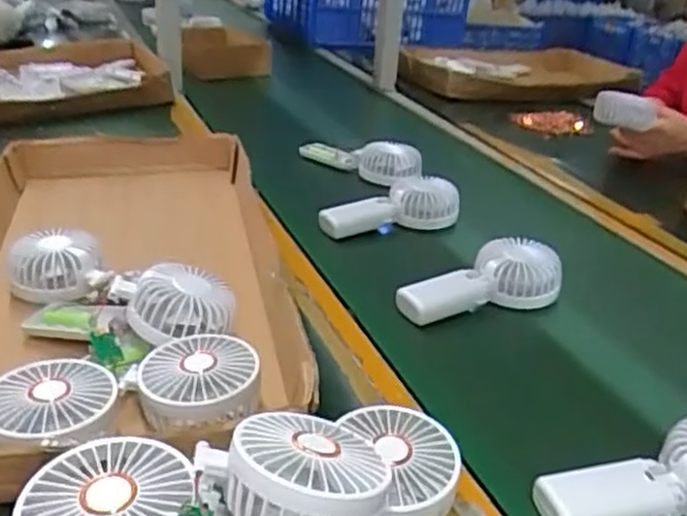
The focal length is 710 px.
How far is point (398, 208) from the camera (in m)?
0.842
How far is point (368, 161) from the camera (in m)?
1.014
